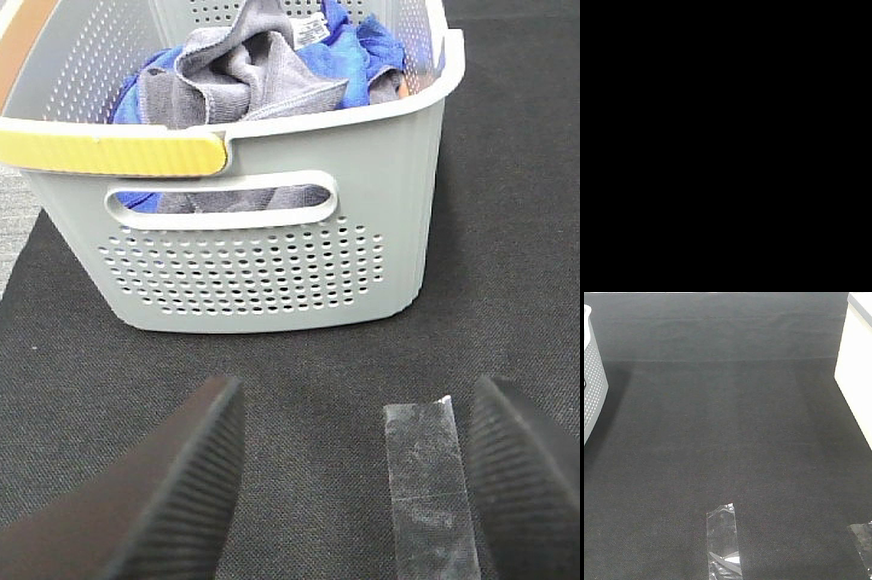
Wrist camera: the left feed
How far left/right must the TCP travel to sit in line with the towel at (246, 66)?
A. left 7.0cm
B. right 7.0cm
A.
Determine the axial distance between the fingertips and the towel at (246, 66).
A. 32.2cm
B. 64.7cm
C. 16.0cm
A.
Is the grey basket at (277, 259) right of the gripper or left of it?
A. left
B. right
A.
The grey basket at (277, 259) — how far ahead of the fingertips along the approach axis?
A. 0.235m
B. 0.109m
A.
